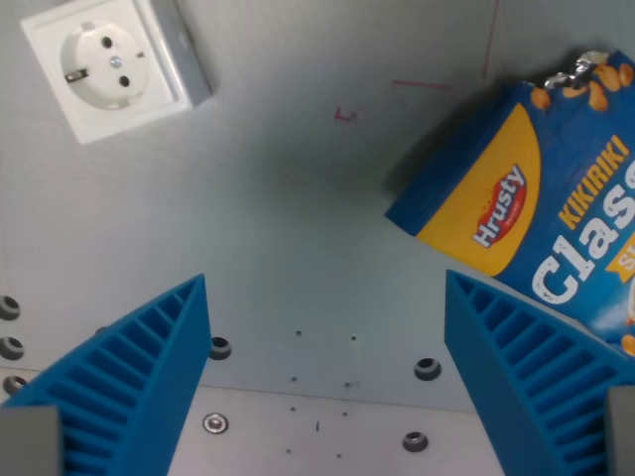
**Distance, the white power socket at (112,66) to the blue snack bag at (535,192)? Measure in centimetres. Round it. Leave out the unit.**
22

